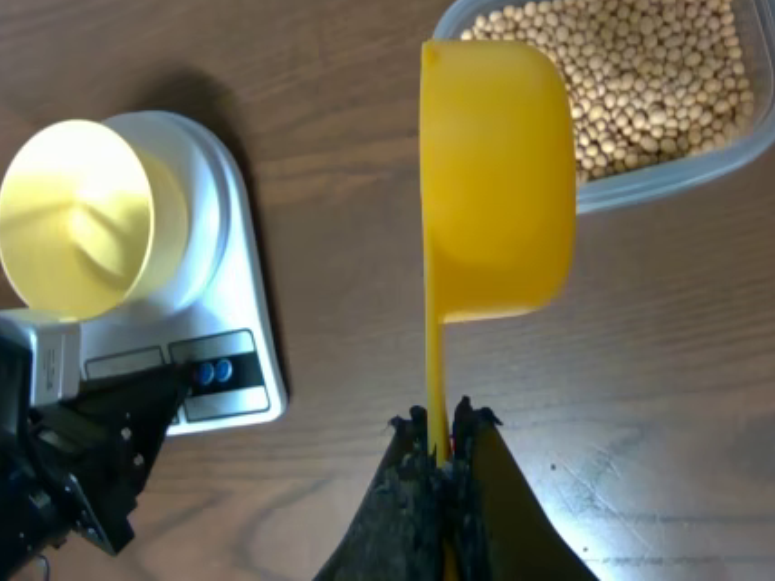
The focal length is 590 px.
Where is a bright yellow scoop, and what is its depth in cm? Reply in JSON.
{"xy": [497, 161], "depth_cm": 9.5}
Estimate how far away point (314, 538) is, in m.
0.382
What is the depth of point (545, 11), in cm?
29.1
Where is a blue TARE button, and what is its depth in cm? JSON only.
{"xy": [223, 371], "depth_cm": 38.4}
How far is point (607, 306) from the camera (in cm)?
33.3
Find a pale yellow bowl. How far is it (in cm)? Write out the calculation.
Position in the image: (91, 207)
Opposite edges: (5, 174), (165, 281)
Apparent span = √((165 - 5)² + (281 - 174)²) = 192 px
Actual span ≈ 11.9 cm
Depth = focal length × actual span / apparent span = 590 × 11.9 / 192 = 36.6 cm
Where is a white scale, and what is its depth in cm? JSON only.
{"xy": [200, 324], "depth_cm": 38.5}
